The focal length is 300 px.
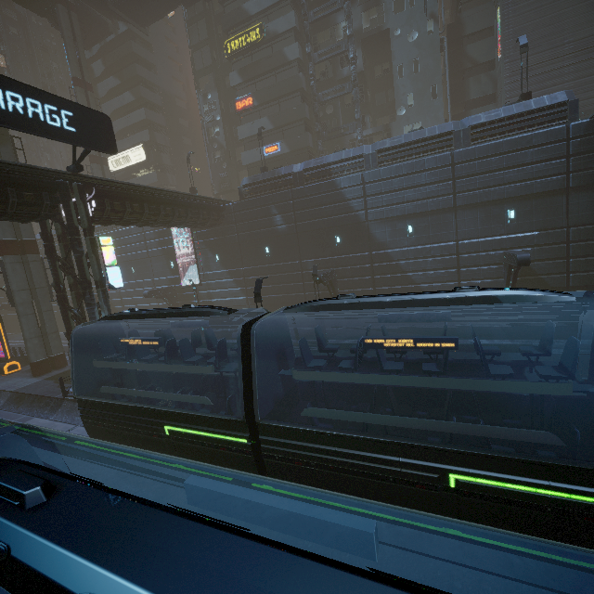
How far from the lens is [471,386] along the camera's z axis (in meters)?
5.98

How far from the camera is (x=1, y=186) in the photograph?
1343cm

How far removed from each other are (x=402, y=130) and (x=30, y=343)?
38.9 meters

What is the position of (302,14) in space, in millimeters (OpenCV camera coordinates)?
(544, -30138, 31672)

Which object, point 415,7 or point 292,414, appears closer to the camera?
point 292,414

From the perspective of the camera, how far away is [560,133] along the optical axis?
57.4 feet

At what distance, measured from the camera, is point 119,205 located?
18359mm

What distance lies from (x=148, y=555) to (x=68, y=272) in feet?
66.2

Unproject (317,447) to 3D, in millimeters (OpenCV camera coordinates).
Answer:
(522, 3771, 7426)

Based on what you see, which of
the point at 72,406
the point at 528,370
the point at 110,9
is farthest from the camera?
the point at 110,9

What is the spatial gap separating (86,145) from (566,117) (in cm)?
2665

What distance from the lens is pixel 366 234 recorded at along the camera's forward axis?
76.1 ft

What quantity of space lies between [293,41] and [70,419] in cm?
3963

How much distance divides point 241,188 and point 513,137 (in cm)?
2040

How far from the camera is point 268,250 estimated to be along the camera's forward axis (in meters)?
26.8

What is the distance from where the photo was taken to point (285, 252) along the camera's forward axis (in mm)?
26266

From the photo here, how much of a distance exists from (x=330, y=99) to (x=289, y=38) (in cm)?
783

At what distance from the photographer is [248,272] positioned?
2794cm

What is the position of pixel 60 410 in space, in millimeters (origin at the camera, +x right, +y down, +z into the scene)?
(-13657, 6574, 17172)

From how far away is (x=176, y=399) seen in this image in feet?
31.3

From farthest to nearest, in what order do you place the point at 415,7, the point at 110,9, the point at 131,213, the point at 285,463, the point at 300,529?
the point at 110,9, the point at 415,7, the point at 131,213, the point at 285,463, the point at 300,529

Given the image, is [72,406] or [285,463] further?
[72,406]

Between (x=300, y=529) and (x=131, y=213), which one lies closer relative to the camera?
(x=300, y=529)
